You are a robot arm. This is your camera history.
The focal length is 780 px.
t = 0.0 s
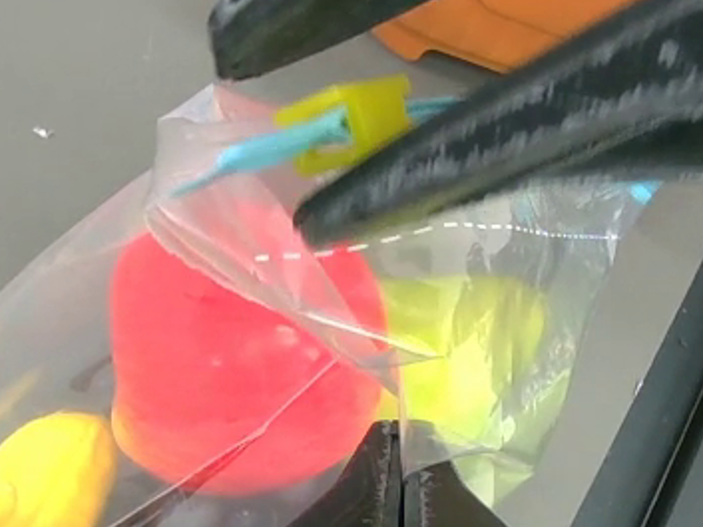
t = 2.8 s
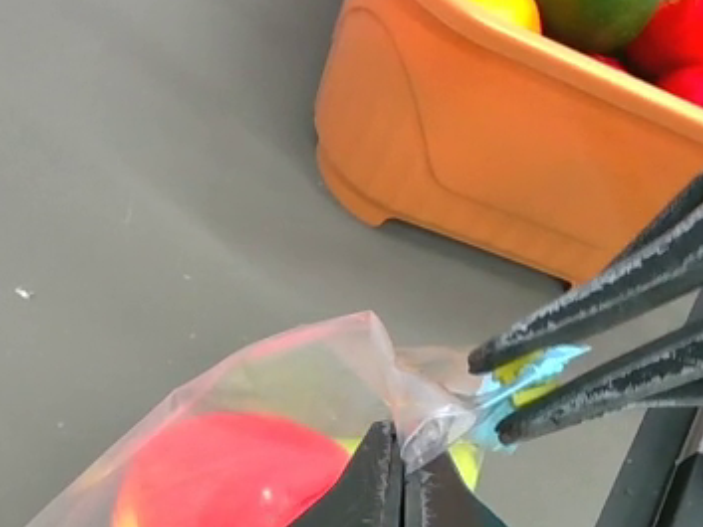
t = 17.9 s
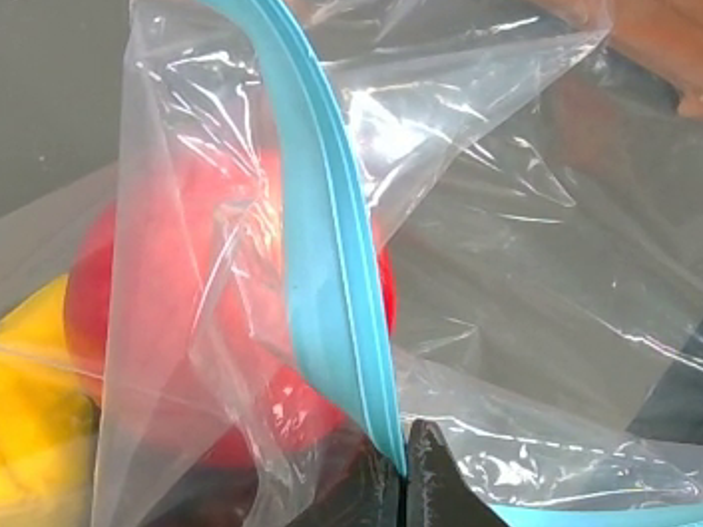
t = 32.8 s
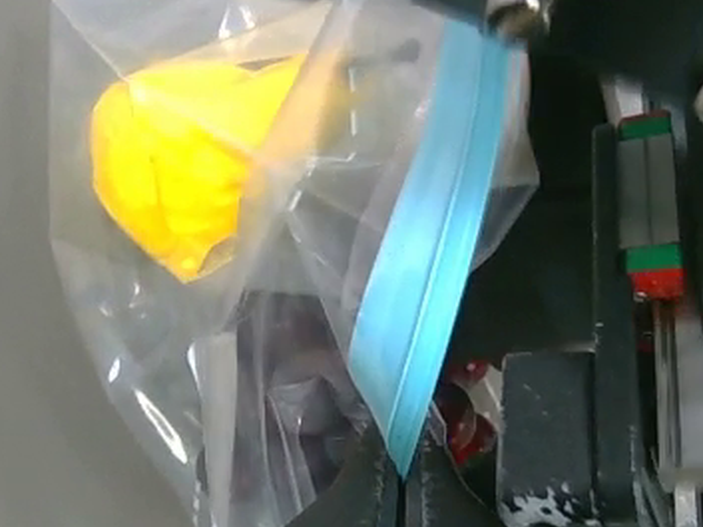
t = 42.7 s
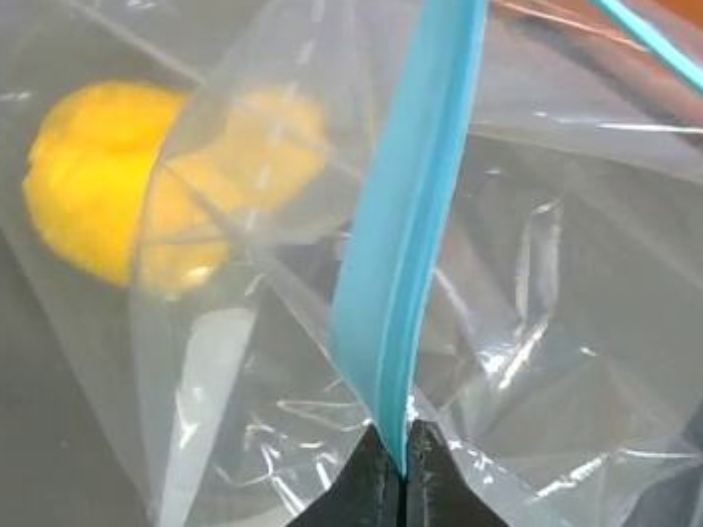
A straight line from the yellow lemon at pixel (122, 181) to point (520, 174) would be 16.6 cm long.
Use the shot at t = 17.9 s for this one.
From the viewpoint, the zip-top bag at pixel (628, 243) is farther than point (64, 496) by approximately 13.8 cm.
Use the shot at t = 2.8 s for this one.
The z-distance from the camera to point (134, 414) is 36.0 cm.
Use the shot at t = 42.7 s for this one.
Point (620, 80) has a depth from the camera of 34.0 cm.
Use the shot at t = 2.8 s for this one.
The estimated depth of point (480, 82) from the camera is 35.6 cm.
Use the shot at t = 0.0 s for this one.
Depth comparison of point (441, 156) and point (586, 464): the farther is point (586, 464).
